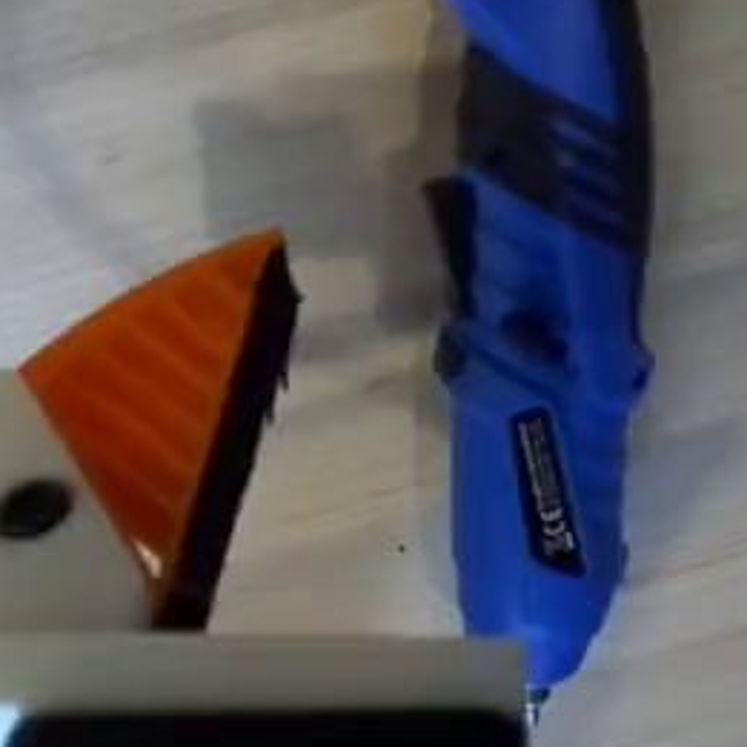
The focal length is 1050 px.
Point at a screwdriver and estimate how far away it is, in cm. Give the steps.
Location: (539, 327)
Edge pixels: (447, 323), (639, 323)
Apparent size = 639 − 447 = 192 px
Actual size ≈ 4.6 cm
Depth = focal length × actual size / apparent size = 1050 × 4.6 / 192 = 25.2 cm
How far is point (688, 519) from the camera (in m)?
0.310
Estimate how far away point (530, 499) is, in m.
0.254
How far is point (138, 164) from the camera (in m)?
0.255
